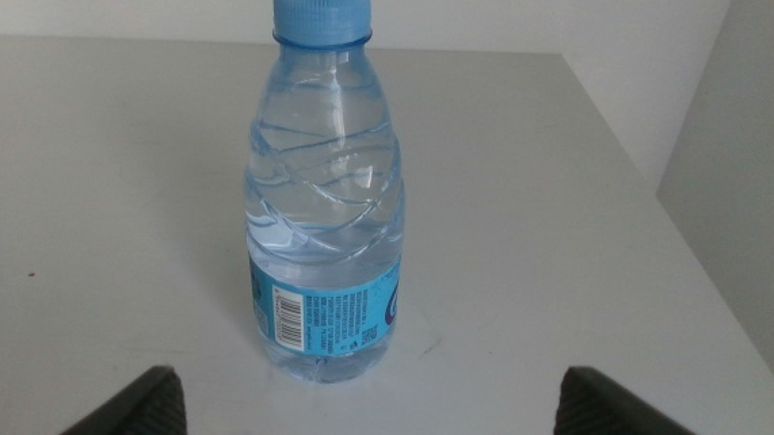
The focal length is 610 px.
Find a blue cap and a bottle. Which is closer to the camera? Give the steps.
Blue cap: pixel (316, 22), depth ≈ 19.1 cm
Bottle: pixel (324, 189), depth ≈ 21.8 cm
Compare the depths: 19.1 < 21.8
Closer to the camera: blue cap
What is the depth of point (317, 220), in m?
0.23
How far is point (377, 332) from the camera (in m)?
0.27
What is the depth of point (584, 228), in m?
0.39
